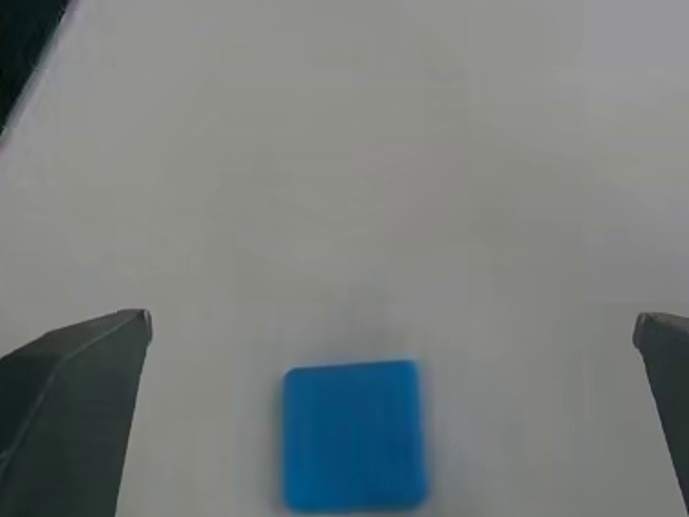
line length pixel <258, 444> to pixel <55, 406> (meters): 0.089
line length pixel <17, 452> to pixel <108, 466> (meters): 0.022
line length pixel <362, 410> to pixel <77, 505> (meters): 0.089
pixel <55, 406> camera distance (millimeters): 71
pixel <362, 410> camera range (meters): 0.156
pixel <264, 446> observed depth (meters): 0.155
